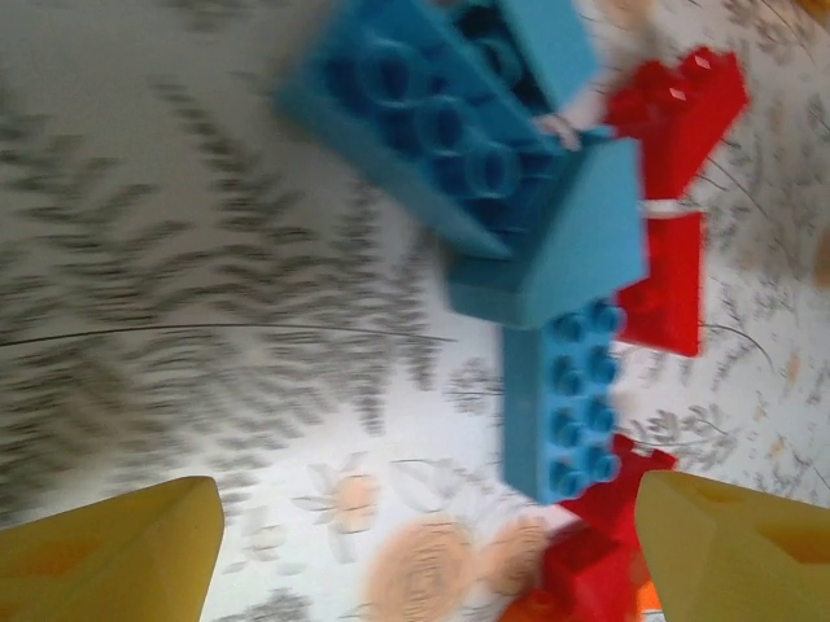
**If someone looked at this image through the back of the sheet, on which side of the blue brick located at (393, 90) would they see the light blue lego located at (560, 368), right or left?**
Left

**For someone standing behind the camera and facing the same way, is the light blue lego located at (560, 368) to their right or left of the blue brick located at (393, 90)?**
Right

